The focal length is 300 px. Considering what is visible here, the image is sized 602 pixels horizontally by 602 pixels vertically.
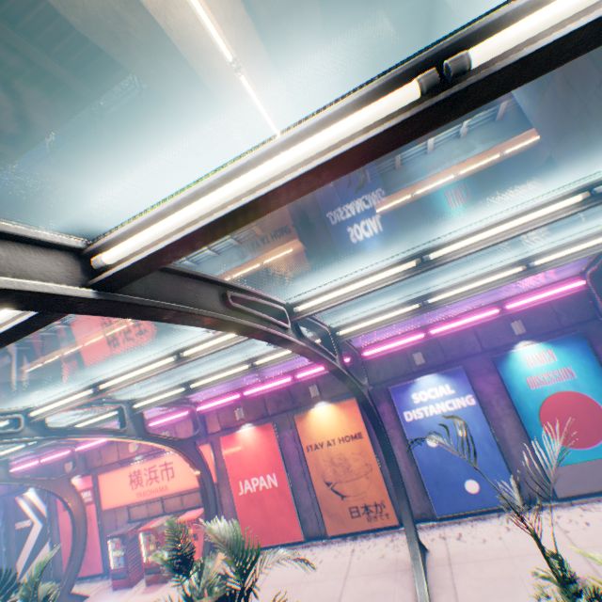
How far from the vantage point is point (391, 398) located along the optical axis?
1095 cm

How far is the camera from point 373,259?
70.3ft

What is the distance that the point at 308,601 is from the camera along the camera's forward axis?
840 cm

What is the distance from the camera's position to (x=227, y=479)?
12.8 metres

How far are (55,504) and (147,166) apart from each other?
58.5 ft

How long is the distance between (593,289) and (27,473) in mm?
26836

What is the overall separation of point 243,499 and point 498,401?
10.3 meters

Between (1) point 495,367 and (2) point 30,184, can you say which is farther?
(2) point 30,184

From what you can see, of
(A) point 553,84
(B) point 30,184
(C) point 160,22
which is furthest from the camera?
(B) point 30,184

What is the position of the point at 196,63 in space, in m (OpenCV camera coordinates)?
(-2.15, -4.88, 6.18)

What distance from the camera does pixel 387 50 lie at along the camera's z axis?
33.6 feet

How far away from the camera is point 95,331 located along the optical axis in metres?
23.1

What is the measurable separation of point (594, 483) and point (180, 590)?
11435 mm

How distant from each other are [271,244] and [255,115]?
37.2 ft

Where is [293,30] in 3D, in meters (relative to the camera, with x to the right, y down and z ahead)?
(-0.17, -6.68, 7.44)

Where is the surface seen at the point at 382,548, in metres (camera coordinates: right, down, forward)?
(2.61, 7.95, 9.66)

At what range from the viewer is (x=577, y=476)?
8914 mm

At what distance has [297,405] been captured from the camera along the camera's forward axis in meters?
12.1

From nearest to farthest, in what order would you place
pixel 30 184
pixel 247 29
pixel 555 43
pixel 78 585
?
pixel 555 43
pixel 247 29
pixel 30 184
pixel 78 585

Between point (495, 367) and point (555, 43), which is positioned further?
point (495, 367)

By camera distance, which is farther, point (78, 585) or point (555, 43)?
point (78, 585)

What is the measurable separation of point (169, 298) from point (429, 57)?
8.16ft

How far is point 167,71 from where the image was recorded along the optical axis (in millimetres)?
7152
